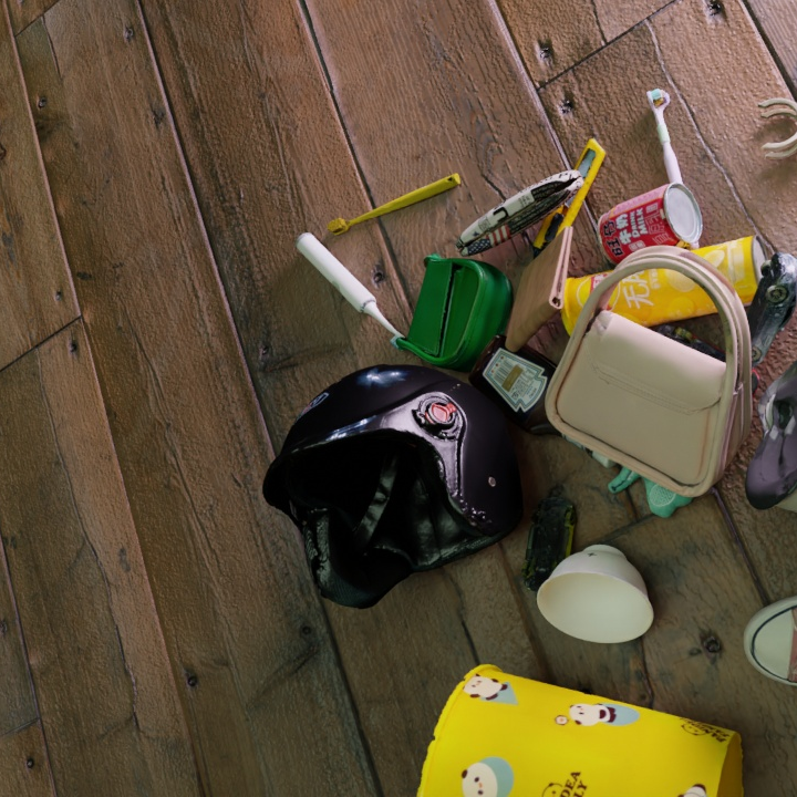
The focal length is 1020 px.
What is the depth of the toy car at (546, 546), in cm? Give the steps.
Edge pixels: (554, 489), (536, 592)
Actual span ≈ 11.2 cm
Span in the image = √((554 - 536)² + (592 - 489)²) = 105 px
Distance = focal length × actual span / span in the image = 1020 × 11.2 / 105 = 108.8 cm
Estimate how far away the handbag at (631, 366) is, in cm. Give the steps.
Edge pixels: (715, 268), (617, 465)
Actual span ≈ 21.0 cm
Span in the image = √((715 - 617)² + (465 - 268)²) = 220 px
Distance = focal length × actual span / span in the image = 1020 × 21.0 / 220 = 97.4 cm
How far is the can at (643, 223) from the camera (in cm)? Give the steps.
Edge pixels: (597, 234), (700, 209)
Actual span ≈ 11.1 cm
Span in the image = √((700 - 597)² + (234 - 209)²) = 106 px
Distance = focal length × actual span / span in the image = 1020 × 11.1 / 106 = 106.8 cm
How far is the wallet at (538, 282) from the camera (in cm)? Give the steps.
Edge pixels: (569, 227), (512, 351)
Actual span ≈ 14.8 cm
Span in the image = √((569 - 512)² + (351 - 227)²) = 136 px
Distance = focal length × actual span / span in the image = 1020 × 14.8 / 136 = 111.0 cm
